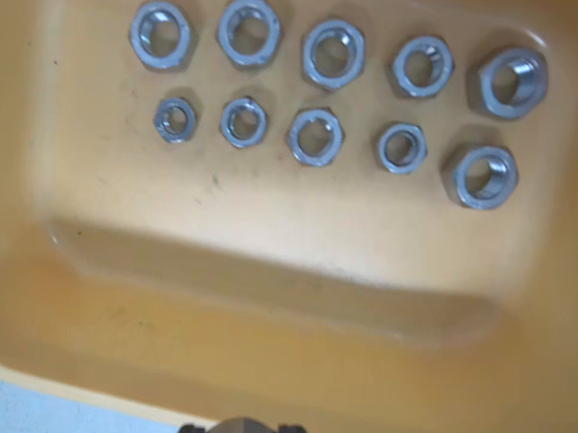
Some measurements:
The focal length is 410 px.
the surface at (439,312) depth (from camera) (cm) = 20.0
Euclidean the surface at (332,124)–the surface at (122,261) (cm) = 11.5
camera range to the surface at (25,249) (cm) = 17.2
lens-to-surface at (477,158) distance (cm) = 17.7
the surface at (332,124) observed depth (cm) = 17.1
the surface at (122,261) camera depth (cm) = 19.1
